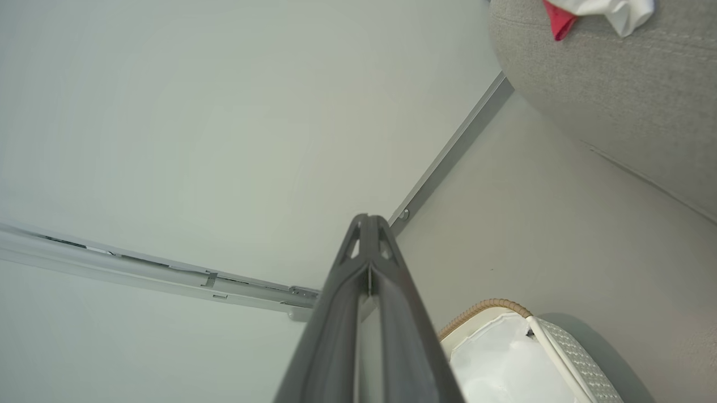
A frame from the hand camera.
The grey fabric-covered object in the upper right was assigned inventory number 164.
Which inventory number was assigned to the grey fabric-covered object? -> Number 164.
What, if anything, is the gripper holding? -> Nothing.
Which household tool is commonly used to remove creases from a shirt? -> A clothes iron.
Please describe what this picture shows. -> The picture shows a tilted view past a grey gripper of pale walls, a plain floor, a white container with a brown rim, and part of a grey fabric-covered object with red and white cloth-like items on it.
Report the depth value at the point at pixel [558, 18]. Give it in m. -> 0.206 m
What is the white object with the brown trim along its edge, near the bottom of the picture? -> It appears to be an open basket or similar container with a pale lining.
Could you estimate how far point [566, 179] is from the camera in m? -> 0.489 m
